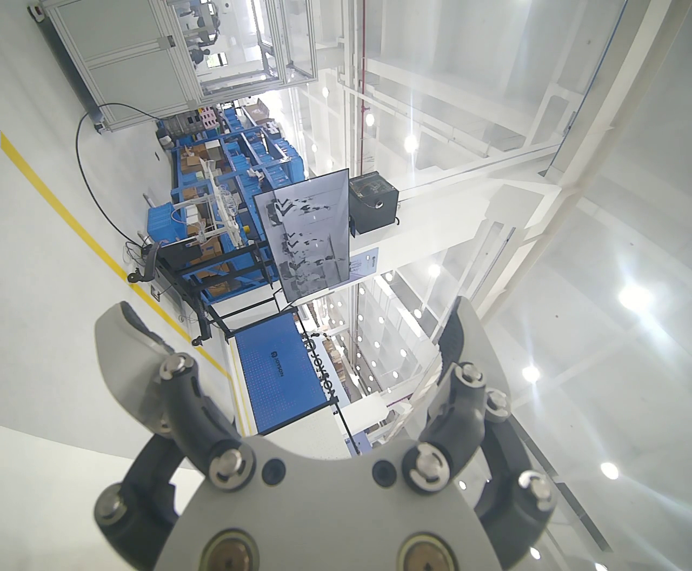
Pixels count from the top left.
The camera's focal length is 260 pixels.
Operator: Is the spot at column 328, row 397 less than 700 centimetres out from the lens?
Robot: Yes.
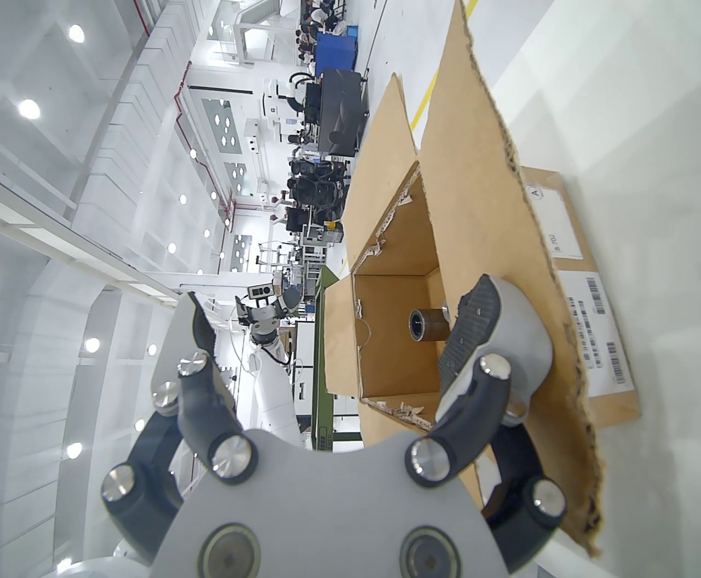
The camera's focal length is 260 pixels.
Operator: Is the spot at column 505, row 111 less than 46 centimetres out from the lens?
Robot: Yes.
